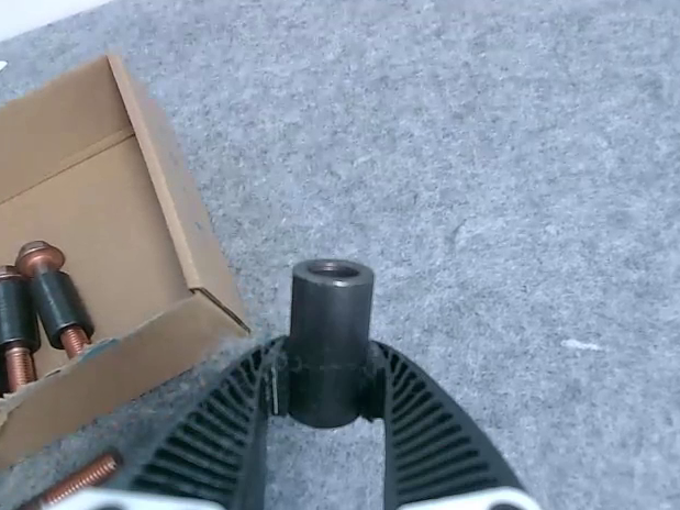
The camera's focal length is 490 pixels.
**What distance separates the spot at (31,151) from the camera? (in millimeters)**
275 mm.

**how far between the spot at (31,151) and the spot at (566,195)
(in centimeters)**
27.5 cm.

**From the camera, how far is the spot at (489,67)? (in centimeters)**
25.9 cm.

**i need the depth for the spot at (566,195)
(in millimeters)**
216 mm.

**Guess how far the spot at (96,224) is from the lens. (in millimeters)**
266 mm.

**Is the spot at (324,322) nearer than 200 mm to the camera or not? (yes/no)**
Yes.

